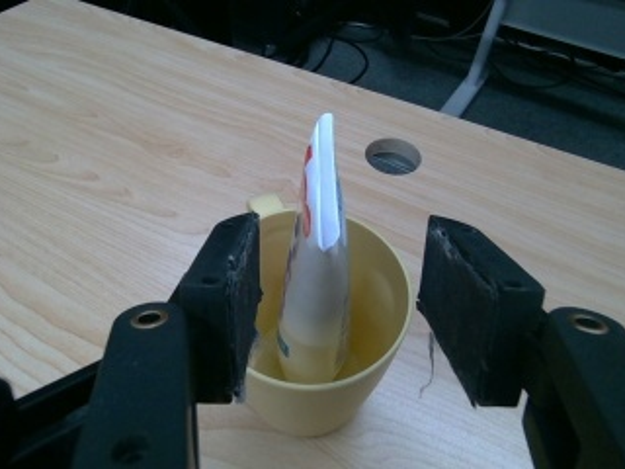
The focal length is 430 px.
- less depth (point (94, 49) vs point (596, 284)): point (596, 284)
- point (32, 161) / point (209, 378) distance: 379 mm
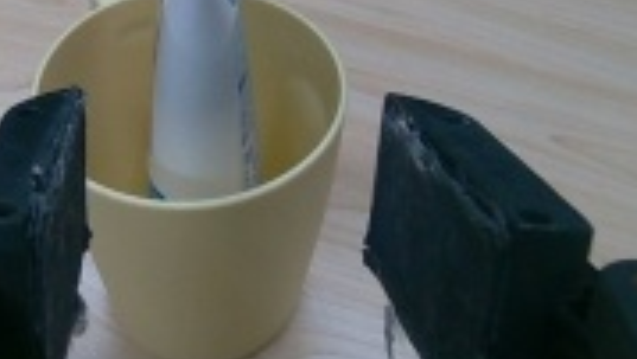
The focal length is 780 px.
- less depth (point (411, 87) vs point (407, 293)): point (407, 293)
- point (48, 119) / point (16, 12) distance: 316 mm
